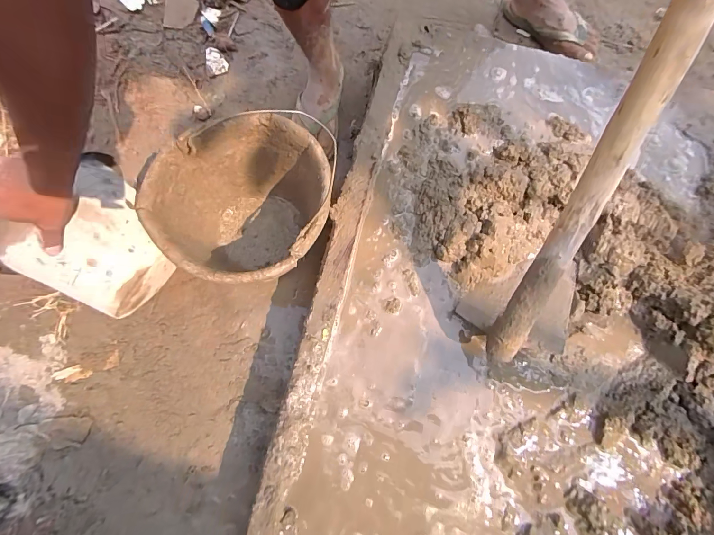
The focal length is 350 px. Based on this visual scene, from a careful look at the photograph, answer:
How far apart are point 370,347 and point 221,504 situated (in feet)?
1.434

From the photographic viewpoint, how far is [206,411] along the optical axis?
712 millimetres

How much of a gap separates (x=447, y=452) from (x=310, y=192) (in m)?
0.535

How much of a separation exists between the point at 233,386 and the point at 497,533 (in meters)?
0.540

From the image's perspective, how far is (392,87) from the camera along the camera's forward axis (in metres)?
0.704

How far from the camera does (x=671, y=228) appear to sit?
63.9 cm

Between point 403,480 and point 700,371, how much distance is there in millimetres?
531

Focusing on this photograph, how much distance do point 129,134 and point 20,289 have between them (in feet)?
1.334

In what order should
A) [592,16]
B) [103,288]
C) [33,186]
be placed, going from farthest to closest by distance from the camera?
1. [592,16]
2. [103,288]
3. [33,186]

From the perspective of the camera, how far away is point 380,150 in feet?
2.228

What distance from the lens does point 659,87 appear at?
30.9cm

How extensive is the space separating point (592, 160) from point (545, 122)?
40.5 centimetres

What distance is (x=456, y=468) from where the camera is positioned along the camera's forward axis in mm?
601

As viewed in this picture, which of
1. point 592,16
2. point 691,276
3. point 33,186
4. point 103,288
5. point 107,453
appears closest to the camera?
point 33,186

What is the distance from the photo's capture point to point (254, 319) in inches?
29.19

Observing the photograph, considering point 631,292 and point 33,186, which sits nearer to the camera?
point 33,186

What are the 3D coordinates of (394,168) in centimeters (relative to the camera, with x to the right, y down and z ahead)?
(7.2, -19.2, 68.4)

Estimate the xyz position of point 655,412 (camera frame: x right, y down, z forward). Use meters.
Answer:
(0.495, 0.240, 0.588)

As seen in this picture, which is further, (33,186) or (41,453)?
(41,453)

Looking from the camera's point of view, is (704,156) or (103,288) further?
(704,156)

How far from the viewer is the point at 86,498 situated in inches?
27.08

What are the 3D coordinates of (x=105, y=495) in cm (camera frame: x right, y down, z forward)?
(-48.8, 44.4, 69.0)

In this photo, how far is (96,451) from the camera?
689 millimetres
